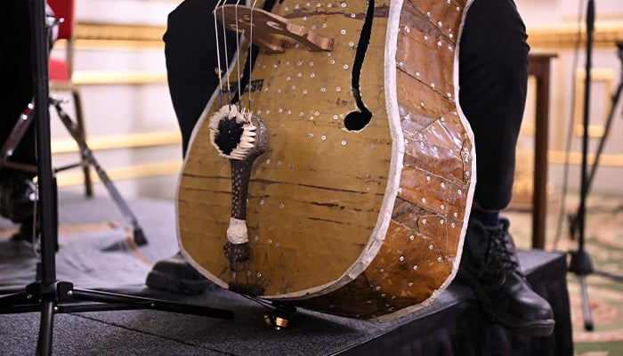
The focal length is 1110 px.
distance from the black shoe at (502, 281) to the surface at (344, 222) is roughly 0.43m
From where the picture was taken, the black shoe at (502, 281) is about 2.03m away.
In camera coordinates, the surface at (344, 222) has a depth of 1.74m.
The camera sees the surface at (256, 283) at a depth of 1.82m.
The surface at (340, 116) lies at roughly 1.77m from the camera.
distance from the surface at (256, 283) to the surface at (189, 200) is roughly 0.21m
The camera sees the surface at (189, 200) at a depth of 1.93m.
